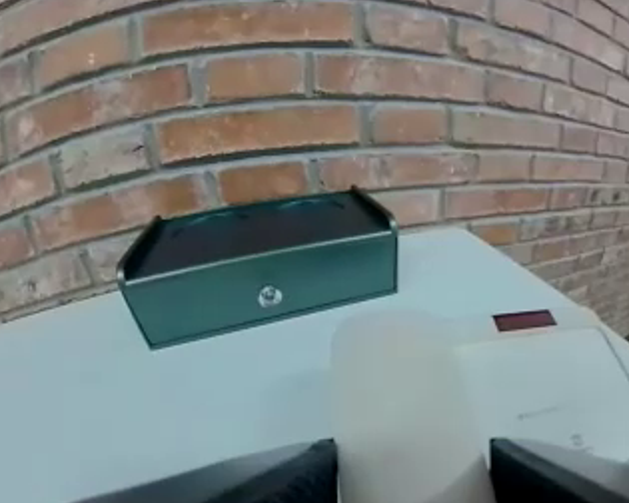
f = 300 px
If I'm looking through this camera, how far away is pixel <522, 188>?
(A) 0.444m (B) 1.321m (C) 0.766m

A

What's the camera's distance to pixel <360, 248>?
(A) 0.189m (B) 0.129m (C) 0.088m (D) 0.276m

D

What distance is pixel <408, 292> from the camera at?
(A) 0.302m (B) 0.654m

A

What's the distance to pixel <338, 152> from the camera position?
(A) 0.180m (B) 0.382m

B

Is it more than 0.1m from the camera to pixel <288, 318>?
(A) Yes (B) No

A

what depth is pixel <496, 270> at
(A) 0.183m (B) 0.973m (C) 0.320m (D) 0.558m

C

What's the camera depth reading for pixel <448, 234>?
(A) 0.425m (B) 0.217m (C) 0.111m

A

